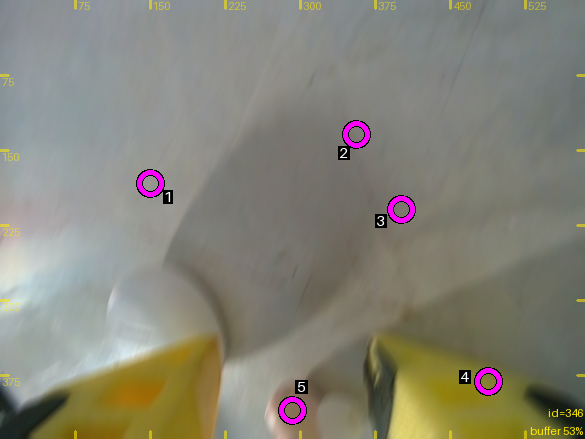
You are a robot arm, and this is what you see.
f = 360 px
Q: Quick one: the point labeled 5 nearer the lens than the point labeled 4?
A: Nope
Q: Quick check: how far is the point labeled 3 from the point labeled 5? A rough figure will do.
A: The 3D distance between the point labeled 3 and the point labeled 5 comes to 0.07 m.
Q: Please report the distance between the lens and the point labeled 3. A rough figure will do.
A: The estimated depth of the point labeled 3 from the camera is 0.08 m.
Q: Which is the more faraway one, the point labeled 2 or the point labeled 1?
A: Comparing the point labeled 1 and the point labeled 2, the more distant object is the point labeled 1.
